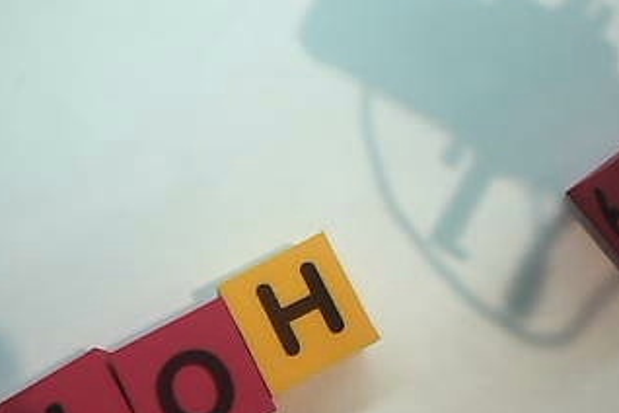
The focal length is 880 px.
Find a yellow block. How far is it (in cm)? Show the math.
Location: (300, 316)
Edge pixels: (270, 260), (326, 367)
Span in pixels = √((326 − 270)² + (367 − 260)²) = 121 px
Real span ≈ 4.9 cm
Depth = focal length × real span / span in pixels = 880 × 4.9 / 121 = 35.6 cm
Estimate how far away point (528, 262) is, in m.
0.42
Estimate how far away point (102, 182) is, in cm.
42.1
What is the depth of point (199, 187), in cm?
42.2
